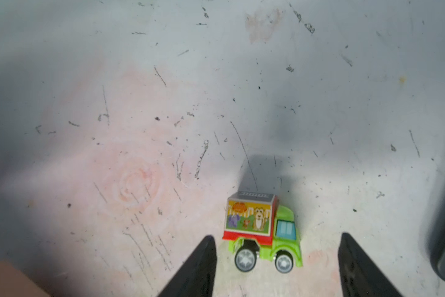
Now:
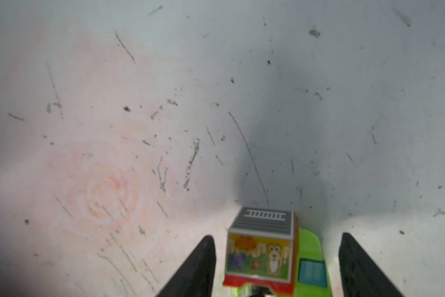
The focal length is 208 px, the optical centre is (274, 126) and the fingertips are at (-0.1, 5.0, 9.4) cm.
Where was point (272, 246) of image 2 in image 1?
[257, 209]
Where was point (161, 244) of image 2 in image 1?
[174, 223]
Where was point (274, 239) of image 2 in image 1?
[259, 204]
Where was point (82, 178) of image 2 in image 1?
[117, 170]
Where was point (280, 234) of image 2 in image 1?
[264, 201]
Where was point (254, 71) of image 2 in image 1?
[249, 93]
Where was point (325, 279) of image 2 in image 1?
[295, 234]
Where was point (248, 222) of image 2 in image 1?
[242, 196]
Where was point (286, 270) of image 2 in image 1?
[267, 226]
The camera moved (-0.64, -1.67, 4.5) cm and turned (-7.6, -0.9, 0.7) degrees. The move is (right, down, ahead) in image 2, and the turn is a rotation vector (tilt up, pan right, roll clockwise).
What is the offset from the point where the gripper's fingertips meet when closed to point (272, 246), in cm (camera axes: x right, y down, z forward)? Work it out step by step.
In image 1: (257, 209)
Lens distortion: small
Without the rotation = (257, 209) rotated by (7.6, 0.9, -0.7) degrees = (262, 179)
Parallax in y = 179 - 246 = -67 px
Pixels from centre = 179 - 126 = 53 px
Depth = (focal length * move down - pixels from centre * move ahead) / parallax = (208 * (-1.67) - 53 * 4.5) / (-67) = (-347.36 - 238.5) / (-67) = -585.86 / (-67) = 8.7 cm
Right of the camera: about -0.1 cm
Down from the camera: about 4.7 cm
Offset = (right, down, depth) - fingertips = (-0.1, 4.7, 8.7) - (-0.1, 5.0, 9.4) = (0.0, -0.3, -0.7) cm
Between the fingers? yes
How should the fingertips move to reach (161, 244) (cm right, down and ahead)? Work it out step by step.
In image 1: (174, 223)
Lens distortion: small
Without the rotation = (174, 223) rotated by (7.6, 0.9, -0.7) degrees = (184, 192)
Parallax in y = 192 - 244 = -52 px
Pixels from centre = 192 - 126 = 66 px
Depth = (focal length * move down - pixels from centre * move ahead) / parallax = (208 * (-1.67) - 66 * 4.5) / (-52) = (-347.36 - 297) / (-52) = -644.36 / (-52) = 12.4 cm
Right of the camera: about -6.8 cm
Down from the camera: about 6.6 cm
Offset = (right, down, depth) - fingertips = (-6.8, 6.6, 12.4) - (-0.1, 5.0, 9.4) = (-6.7, 1.6, 3.0) cm
Between the fingers? no
